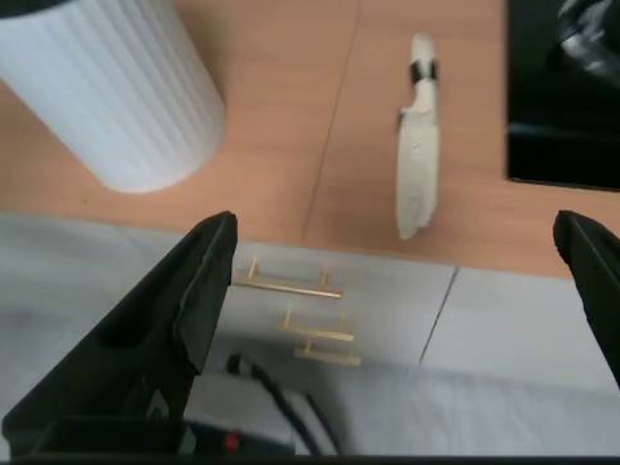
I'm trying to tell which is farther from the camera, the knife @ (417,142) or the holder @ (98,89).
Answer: The knife.
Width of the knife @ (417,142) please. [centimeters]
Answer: 4.4 cm.
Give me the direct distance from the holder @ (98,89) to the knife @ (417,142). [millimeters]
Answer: 283 mm.
